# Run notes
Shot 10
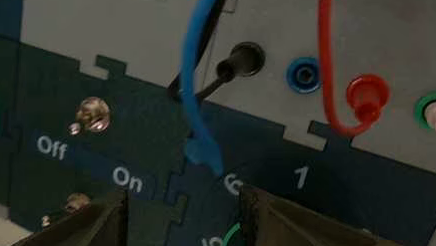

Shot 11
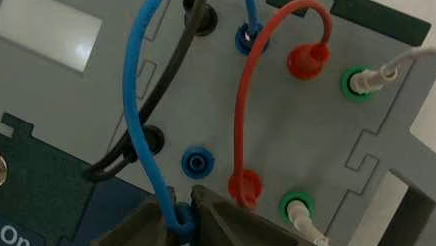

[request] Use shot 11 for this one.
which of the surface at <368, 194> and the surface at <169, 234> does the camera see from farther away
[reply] surface at <368, 194>
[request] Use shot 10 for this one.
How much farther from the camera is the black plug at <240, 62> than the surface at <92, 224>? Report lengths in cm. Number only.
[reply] 5.9
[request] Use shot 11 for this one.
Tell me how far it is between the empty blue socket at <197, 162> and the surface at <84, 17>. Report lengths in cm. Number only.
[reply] 8.1
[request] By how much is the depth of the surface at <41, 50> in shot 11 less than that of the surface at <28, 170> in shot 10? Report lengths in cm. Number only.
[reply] 3.8
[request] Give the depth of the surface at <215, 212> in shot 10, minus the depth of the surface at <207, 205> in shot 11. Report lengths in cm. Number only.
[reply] 7.7
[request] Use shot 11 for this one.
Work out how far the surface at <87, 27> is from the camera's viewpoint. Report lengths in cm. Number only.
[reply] 18.3
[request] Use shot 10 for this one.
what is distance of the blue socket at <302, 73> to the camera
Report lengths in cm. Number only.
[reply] 16.8
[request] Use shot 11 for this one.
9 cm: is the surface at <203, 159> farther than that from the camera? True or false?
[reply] True
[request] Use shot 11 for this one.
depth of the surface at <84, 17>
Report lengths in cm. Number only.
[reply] 18.3
